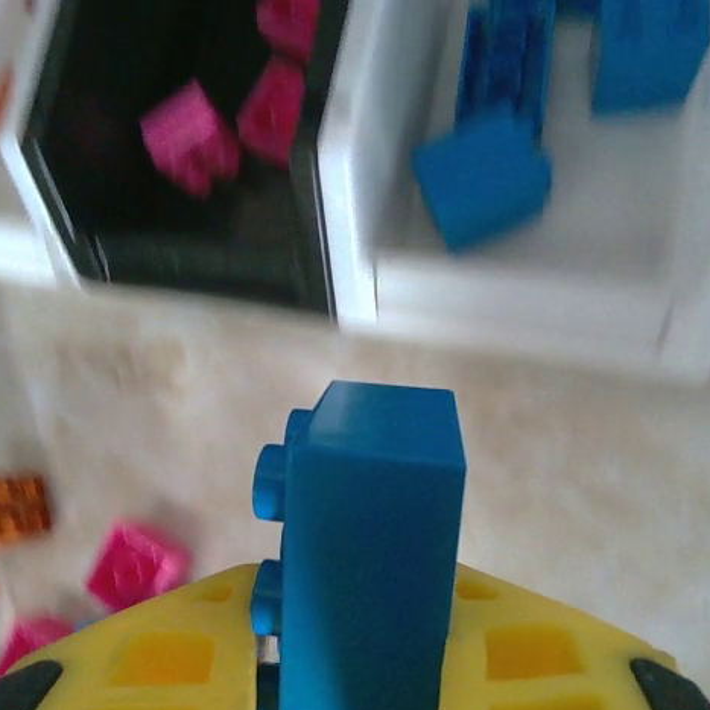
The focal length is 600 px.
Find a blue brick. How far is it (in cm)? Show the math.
Location: (484, 175)
Edges: (428, 206), (541, 149)
Size in pixels = √((541 − 428)² + (206 − 149)²) = 127 px
Real size ≈ 4.2 cm
Depth = focal length × real size ÷ size in pixels = 600 × 4.2 ÷ 127 = 19.8 cm
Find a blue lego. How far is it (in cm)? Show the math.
Location: (365, 493)
Edges: (287, 555), (455, 557)
Size in pixels = √((455 − 287)² + (557 − 555)²) = 168 px
Real size ≈ 1.8 cm
Depth = focal length × real size ÷ size in pixels = 600 × 1.8 ÷ 168 = 6.4 cm
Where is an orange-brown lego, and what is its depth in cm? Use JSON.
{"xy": [5, 510], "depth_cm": 26.4}
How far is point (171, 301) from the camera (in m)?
0.282
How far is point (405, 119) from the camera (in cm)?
21.6
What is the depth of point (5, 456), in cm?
30.0
